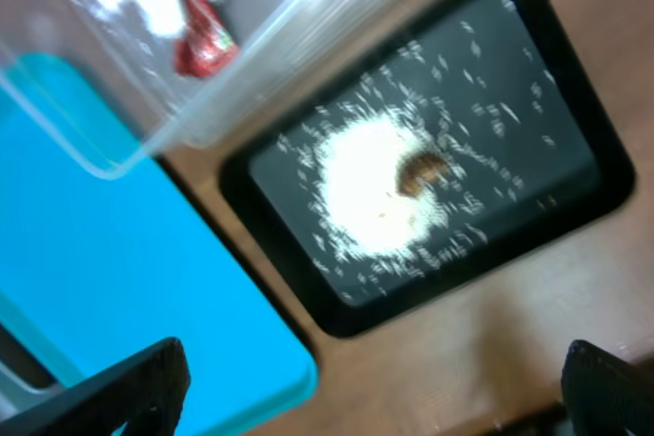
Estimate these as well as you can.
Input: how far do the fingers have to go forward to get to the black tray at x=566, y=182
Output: Approximately 21.8 centimetres.
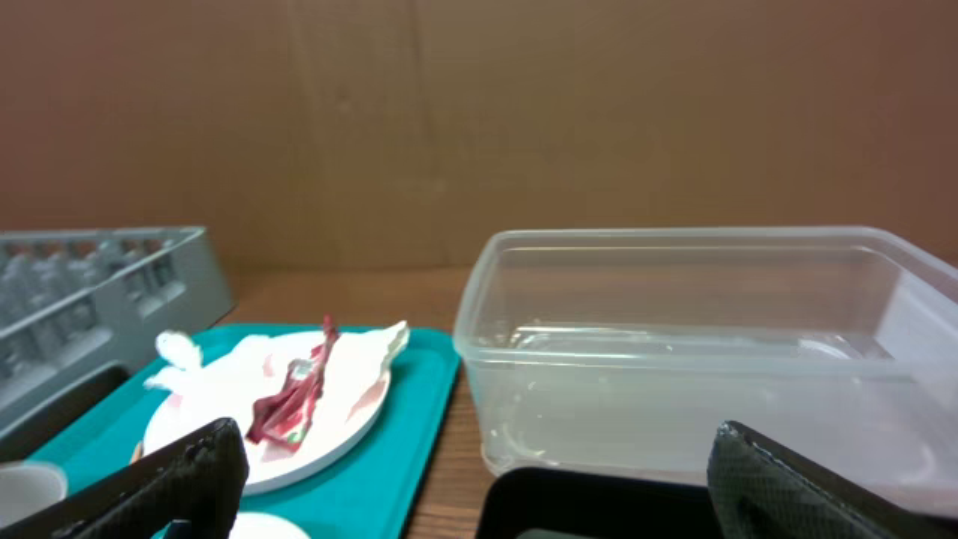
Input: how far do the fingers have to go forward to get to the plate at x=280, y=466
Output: Approximately 18.0 centimetres.
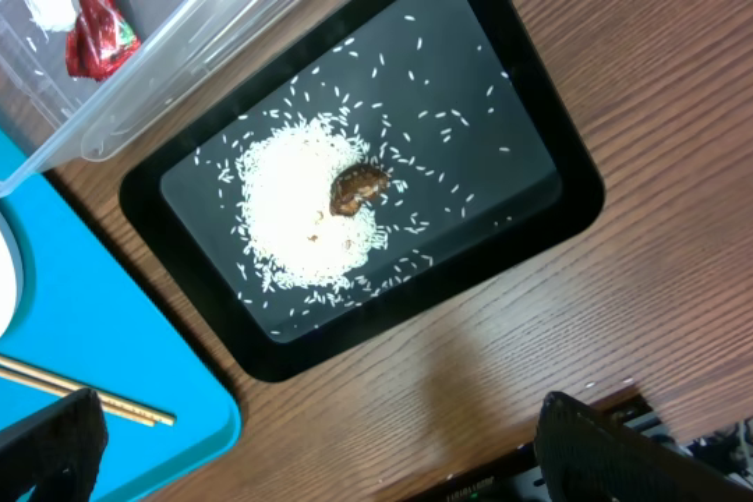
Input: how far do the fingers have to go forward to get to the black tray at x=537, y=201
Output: Approximately 22.1 centimetres.
